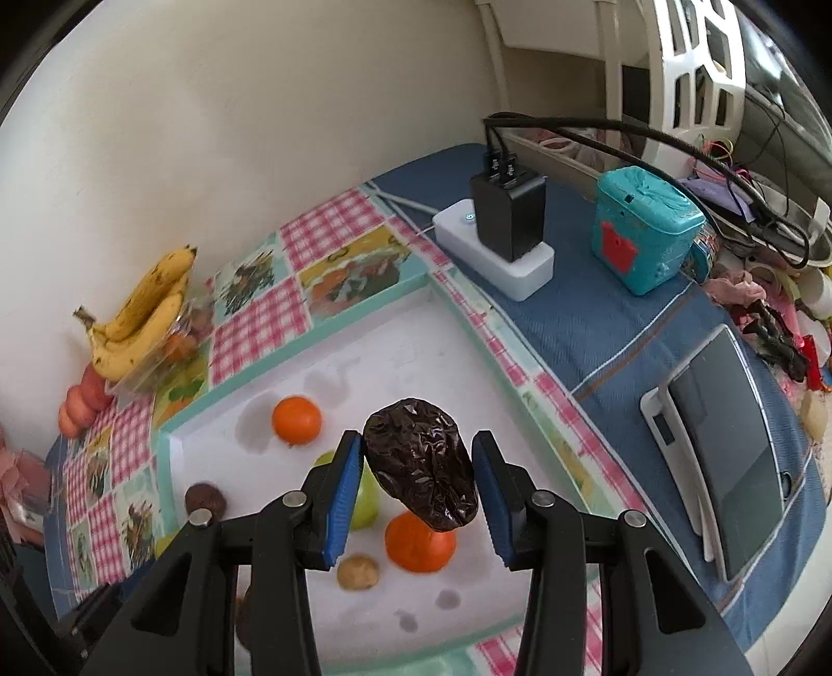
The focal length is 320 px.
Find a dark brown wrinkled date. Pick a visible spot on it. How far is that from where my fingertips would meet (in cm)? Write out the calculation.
Where the fingertips would meet: at (417, 445), depth ≈ 12.9 cm
Dark brown wrinkled date: at (414, 449), depth ≈ 10.6 cm
Ahead = object depth - fingertip depth = 10.6 - 12.9 = -2.3 cm
Right of the fingertips ≈ -0.1 cm
Down from the fingertips ≈ -0.5 cm
Straight-line distance = √(ahead² + right² + down²) = √((-2.3)² + (-0.1)² + (-0.5)²) = 2.4 cm
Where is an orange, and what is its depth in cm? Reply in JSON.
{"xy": [296, 418], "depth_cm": 19.8}
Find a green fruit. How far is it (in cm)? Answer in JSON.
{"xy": [365, 512], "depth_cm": 16.1}
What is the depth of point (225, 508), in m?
0.196
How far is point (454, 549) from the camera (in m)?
0.147
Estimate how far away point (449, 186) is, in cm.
35.1
